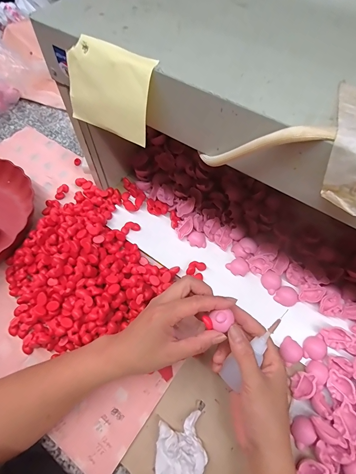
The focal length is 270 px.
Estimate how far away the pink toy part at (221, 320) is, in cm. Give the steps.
Edge pixels: (209, 317), (234, 317)
True size ≈ 2.7 cm
Apparent size = 234 − 209 = 25 px
Distance from the camera = focal length × true size ÷ apparent size = 270 × 2.7 ÷ 25 = 29.2 cm
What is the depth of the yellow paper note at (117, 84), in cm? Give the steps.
Edge pixels: (81, 35), (144, 147)
True size ≈ 11.9 cm
Apparent size = √((144 − 81)² + (147 − 35)²) = 129 px
Distance from the camera = focal length × true size ÷ apparent size = 270 × 11.9 ÷ 129 = 24.9 cm
